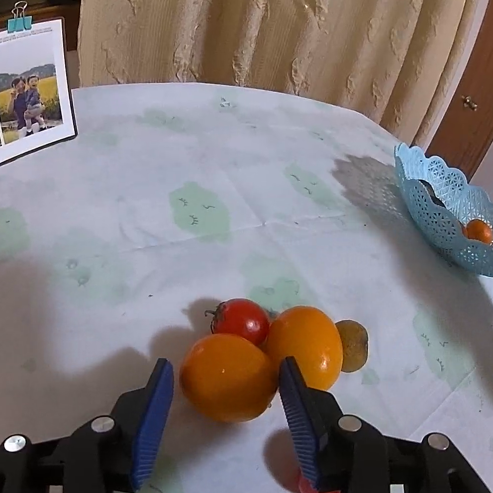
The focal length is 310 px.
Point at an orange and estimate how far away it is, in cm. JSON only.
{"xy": [227, 377], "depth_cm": 11.4}
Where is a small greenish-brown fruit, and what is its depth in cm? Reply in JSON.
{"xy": [354, 337], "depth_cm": 14.7}
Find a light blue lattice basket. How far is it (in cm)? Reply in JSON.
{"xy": [443, 232], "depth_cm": 22.4}
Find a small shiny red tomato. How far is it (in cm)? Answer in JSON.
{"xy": [241, 317], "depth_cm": 14.6}
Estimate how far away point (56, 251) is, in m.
0.17
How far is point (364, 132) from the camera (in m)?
0.47
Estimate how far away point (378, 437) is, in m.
0.07
